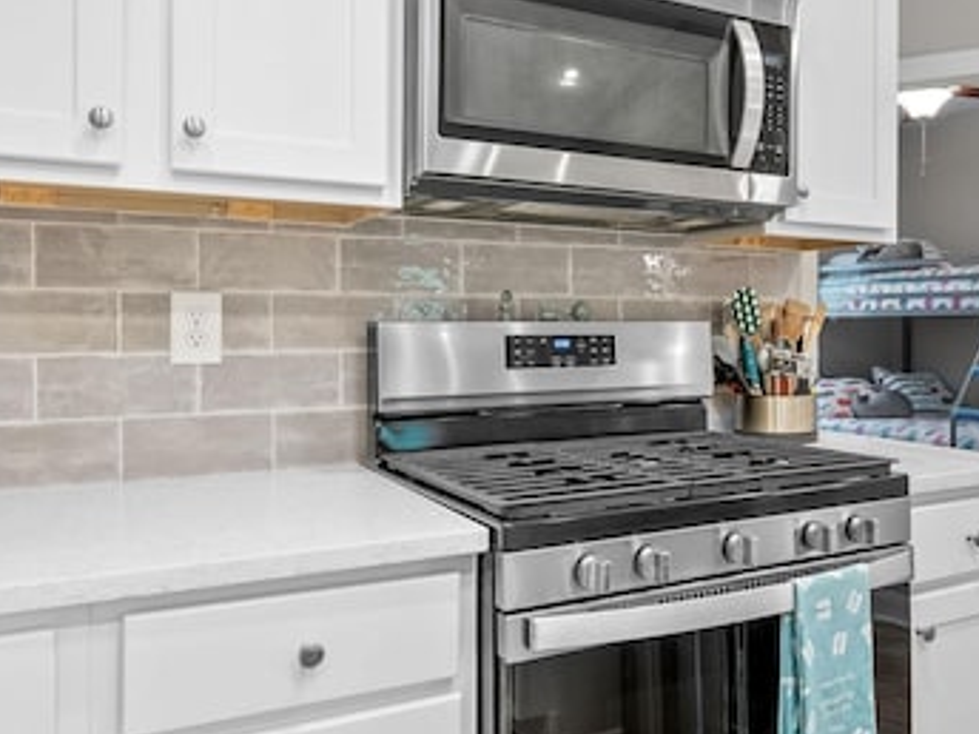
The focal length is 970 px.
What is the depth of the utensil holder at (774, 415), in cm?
218.6
